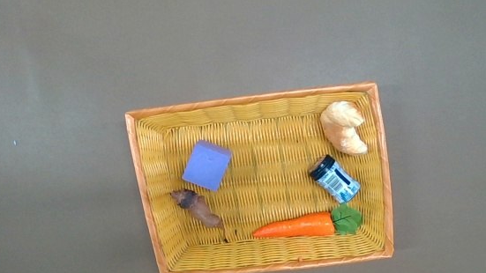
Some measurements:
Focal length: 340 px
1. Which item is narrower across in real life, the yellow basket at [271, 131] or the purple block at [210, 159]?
purple block
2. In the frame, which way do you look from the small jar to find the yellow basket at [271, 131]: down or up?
up
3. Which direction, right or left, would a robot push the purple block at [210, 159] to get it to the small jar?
right
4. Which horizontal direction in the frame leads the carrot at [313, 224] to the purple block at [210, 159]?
left
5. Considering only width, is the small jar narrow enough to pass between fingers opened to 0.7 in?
Nope.
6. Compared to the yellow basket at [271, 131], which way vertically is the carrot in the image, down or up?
down
